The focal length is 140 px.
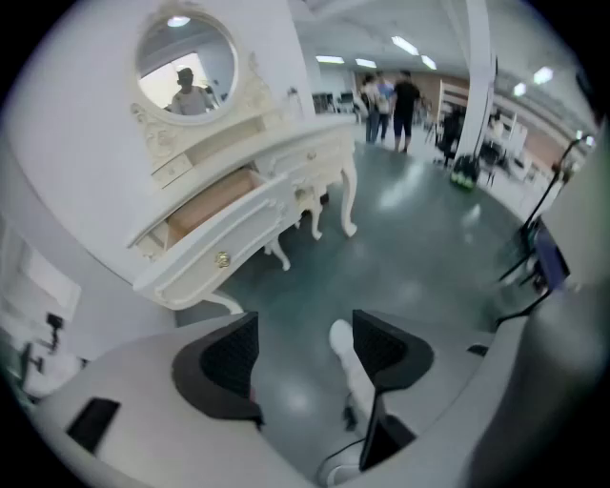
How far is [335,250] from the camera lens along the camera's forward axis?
3.238 feet

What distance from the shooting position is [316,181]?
21.79 inches

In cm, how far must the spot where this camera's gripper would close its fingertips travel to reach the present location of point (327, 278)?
78.5

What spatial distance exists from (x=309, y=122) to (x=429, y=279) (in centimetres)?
109.3

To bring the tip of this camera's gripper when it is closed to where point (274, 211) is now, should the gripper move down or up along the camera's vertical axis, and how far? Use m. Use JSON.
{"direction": "up", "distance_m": 0.119}

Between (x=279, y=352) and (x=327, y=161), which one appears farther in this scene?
(x=279, y=352)

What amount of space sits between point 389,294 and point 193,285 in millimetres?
886

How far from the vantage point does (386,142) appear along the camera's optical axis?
246.6cm

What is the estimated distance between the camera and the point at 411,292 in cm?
71.4

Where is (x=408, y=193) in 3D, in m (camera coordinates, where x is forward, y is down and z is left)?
(1.245, -0.517, -1.057)

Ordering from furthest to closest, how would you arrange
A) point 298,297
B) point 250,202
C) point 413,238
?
point 413,238 → point 298,297 → point 250,202

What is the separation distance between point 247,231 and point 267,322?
2.311 feet

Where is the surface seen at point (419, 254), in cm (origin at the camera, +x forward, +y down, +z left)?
(83.9, 7.2, -79.1)

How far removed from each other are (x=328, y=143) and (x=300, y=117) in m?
0.360

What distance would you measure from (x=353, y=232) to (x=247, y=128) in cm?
91.9

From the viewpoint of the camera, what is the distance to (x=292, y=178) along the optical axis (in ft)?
1.611

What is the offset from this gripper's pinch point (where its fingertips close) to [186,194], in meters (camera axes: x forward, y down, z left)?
(0.187, -0.180, 0.310)

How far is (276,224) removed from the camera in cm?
29.5

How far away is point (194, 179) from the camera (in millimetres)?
325

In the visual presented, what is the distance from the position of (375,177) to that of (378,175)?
8.3 cm

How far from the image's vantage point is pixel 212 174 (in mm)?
321

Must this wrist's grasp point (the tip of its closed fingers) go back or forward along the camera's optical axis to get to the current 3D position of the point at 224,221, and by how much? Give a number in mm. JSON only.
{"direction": "forward", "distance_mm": 107}

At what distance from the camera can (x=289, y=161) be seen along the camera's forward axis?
44.4cm

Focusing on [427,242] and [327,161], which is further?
[427,242]

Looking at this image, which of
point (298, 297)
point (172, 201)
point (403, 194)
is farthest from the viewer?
point (403, 194)

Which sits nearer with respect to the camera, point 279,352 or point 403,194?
point 279,352

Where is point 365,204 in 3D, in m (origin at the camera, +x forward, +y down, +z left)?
(1.233, -0.366, -0.552)
